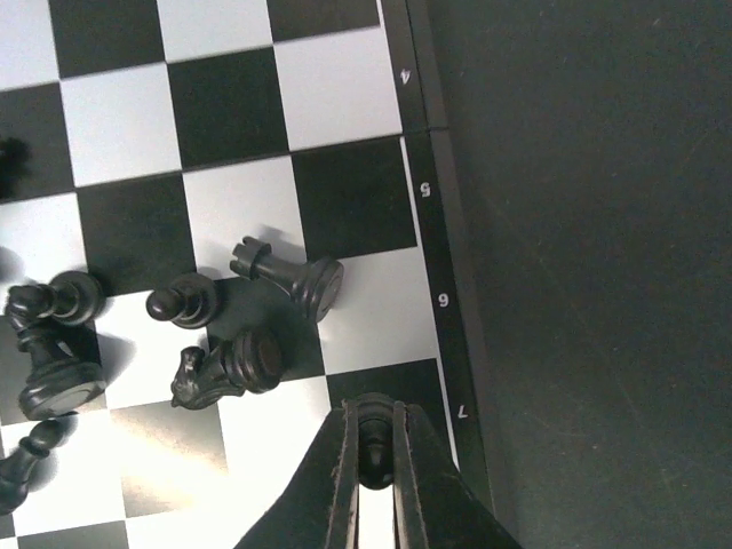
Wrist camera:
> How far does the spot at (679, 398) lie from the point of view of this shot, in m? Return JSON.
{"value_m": 0.140}
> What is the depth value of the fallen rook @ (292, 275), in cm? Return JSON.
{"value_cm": 11.5}
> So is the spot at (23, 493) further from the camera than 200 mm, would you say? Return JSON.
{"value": false}
